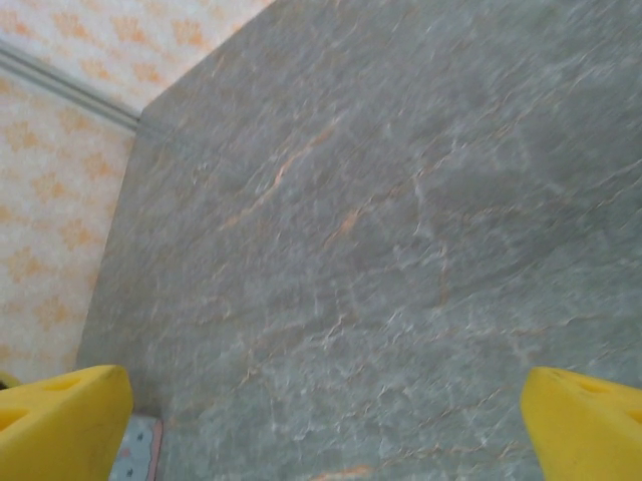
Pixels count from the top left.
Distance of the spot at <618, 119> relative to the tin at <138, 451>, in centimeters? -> 46.0 centimeters
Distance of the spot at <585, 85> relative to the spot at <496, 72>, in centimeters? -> 5.7 centimeters
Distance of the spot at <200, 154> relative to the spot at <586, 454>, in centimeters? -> 52.0 centimeters
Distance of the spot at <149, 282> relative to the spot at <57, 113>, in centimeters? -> 44.1 centimeters
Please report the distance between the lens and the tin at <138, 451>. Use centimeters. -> 37.5 centimeters
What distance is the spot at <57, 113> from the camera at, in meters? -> 0.718 meters
